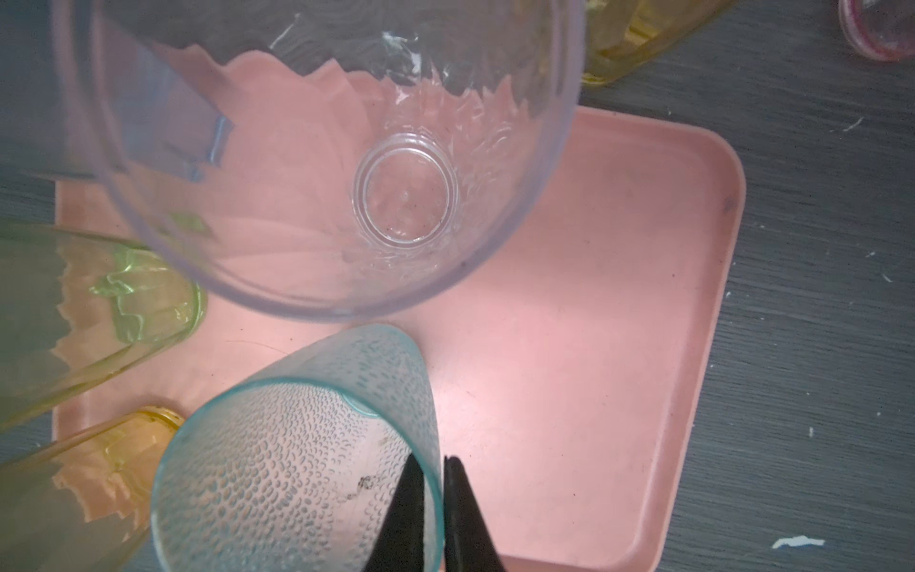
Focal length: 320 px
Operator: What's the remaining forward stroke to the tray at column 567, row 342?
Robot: 10.0 centimetres.
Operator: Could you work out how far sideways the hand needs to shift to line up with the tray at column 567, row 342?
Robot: 8.1 centimetres to the right.
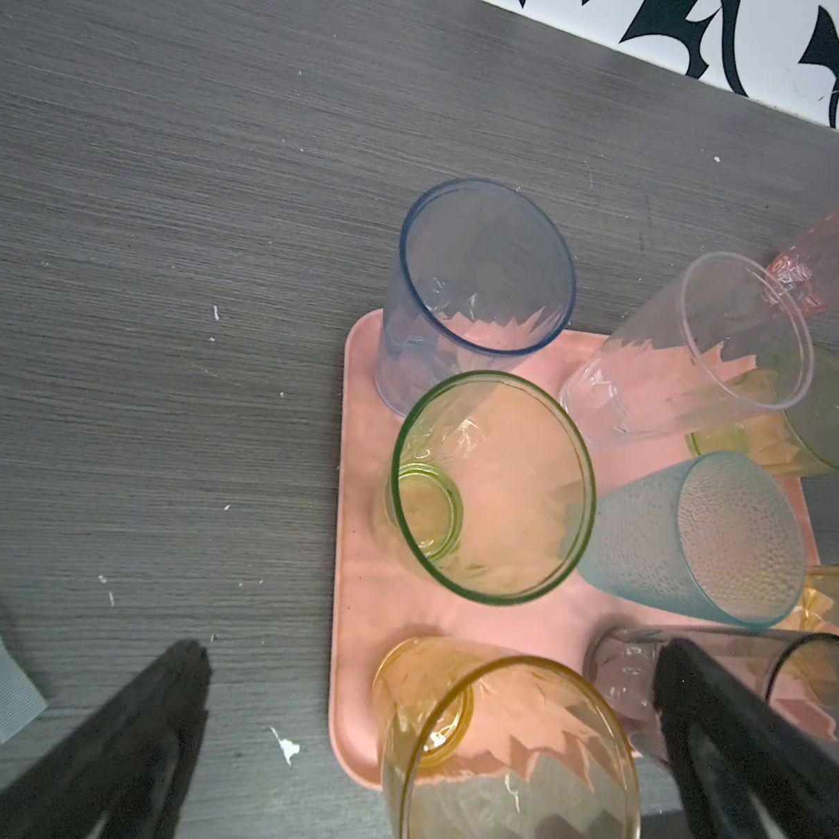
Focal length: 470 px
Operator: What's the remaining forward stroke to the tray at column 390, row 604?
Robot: 14.3 centimetres.
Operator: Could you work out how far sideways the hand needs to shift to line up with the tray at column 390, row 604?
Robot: 2.1 centimetres to the left.
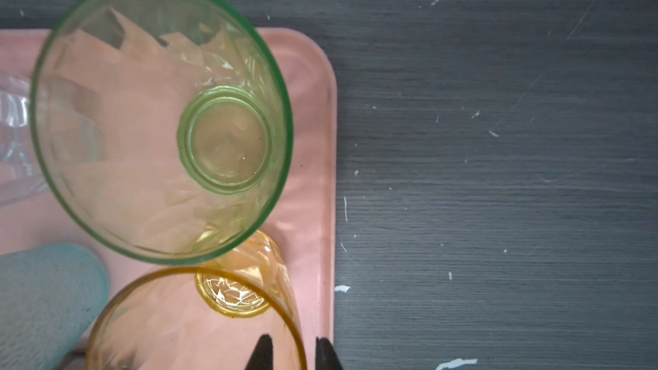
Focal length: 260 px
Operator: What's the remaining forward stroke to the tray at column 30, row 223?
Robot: 9.7 centimetres.
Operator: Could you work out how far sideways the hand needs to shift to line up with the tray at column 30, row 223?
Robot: 18.6 centimetres to the left.
